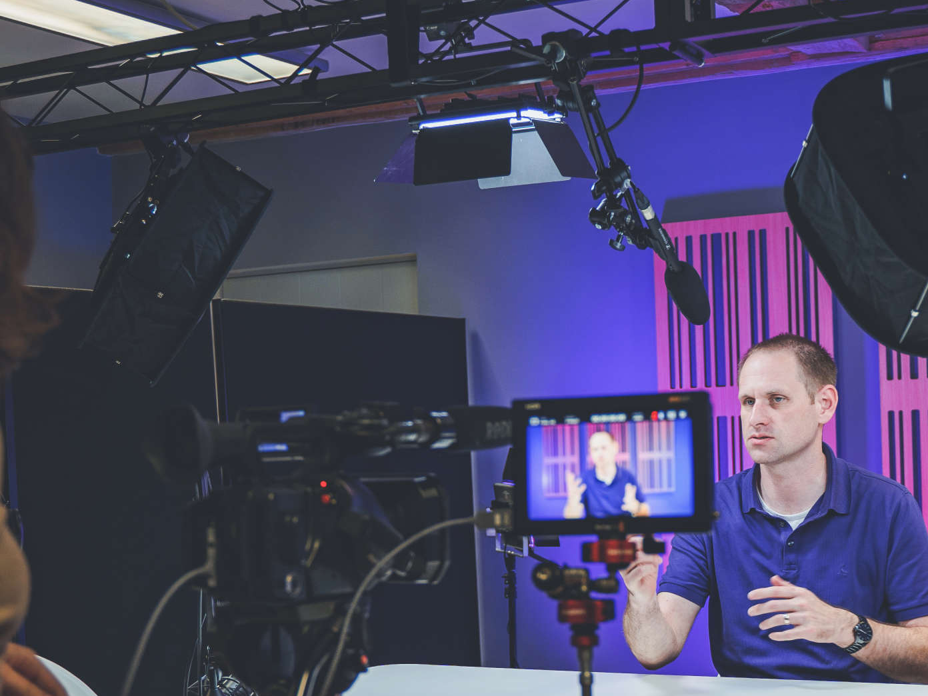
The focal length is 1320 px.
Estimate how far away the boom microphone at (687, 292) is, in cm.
278.1
